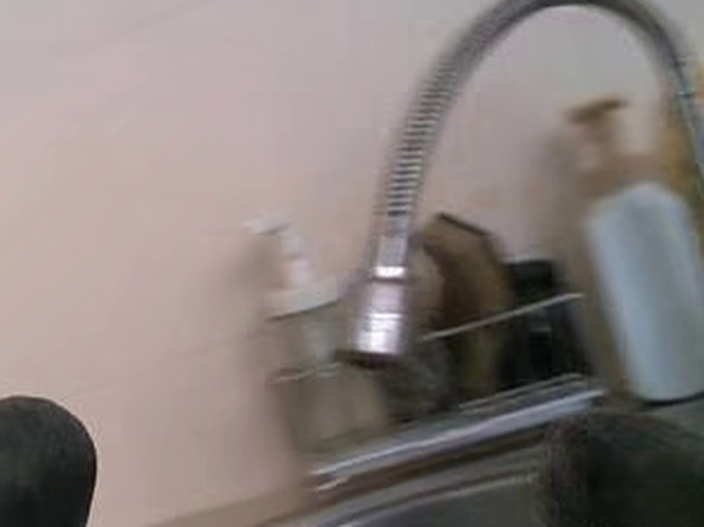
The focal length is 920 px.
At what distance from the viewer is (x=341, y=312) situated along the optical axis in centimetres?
60.0

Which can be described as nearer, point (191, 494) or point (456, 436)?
point (456, 436)

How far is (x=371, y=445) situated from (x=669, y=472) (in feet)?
1.65

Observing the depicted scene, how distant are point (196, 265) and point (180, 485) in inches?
6.41

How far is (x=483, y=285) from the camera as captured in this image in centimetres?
56.1

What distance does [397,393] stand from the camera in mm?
589

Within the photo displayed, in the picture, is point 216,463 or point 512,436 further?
point 216,463

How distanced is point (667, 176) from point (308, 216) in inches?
9.15

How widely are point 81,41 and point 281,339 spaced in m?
0.26

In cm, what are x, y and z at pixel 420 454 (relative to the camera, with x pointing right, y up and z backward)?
(4.2, -12.0, -56.9)

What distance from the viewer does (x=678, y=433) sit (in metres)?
0.09

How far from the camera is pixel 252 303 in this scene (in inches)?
25.42

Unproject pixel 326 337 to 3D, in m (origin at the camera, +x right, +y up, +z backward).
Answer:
(-0.018, -0.049, -0.597)

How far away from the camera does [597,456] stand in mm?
94

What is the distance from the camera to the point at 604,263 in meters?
0.57

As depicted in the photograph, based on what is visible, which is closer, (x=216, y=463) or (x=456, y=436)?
(x=456, y=436)

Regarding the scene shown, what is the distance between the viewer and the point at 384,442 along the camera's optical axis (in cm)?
57.5

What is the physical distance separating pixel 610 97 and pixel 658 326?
0.14 meters

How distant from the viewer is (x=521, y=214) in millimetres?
634

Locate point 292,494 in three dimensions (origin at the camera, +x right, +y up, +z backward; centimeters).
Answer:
(-4.2, -15.9, -61.6)

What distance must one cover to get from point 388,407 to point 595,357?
0.436 feet
